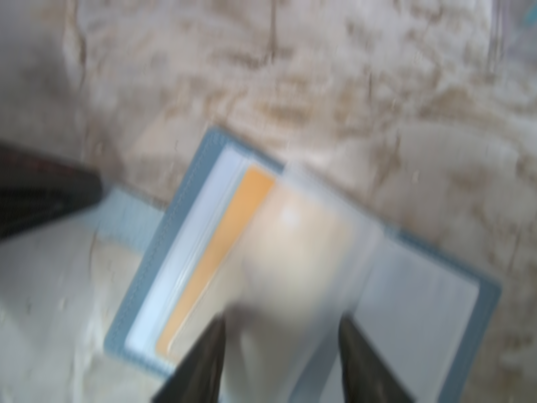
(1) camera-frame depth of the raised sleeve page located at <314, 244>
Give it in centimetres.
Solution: 9.7 cm
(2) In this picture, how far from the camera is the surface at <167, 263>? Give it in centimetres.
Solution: 10.1 cm
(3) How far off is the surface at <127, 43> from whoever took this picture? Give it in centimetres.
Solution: 11.3 cm
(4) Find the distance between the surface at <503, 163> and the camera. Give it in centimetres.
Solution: 11.0 cm
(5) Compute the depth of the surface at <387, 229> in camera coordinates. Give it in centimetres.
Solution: 10.4 cm
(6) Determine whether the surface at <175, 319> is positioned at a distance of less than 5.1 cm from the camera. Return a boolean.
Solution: false
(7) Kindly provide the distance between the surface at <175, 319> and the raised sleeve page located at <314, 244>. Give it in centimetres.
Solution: 6.6 cm
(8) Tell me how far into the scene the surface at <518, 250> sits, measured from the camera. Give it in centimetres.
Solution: 10.8 cm
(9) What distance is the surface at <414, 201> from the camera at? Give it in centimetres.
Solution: 10.9 cm
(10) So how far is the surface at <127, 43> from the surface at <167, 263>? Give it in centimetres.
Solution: 9.9 cm
